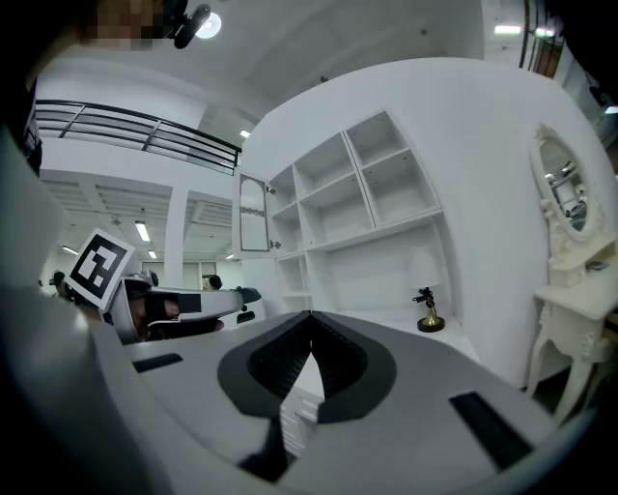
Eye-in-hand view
- If you stretched a string from the surface at [427, 145] straight to the surface at [179, 203], how long would it be?
- Approx. 8.1 feet
- Now determine: the surface at [427, 145] or the surface at [198, 266], which is farther from the camera?
- The surface at [198, 266]
- Estimate the camera's range to the surface at [441, 184].
- Approx. 1.9 feet
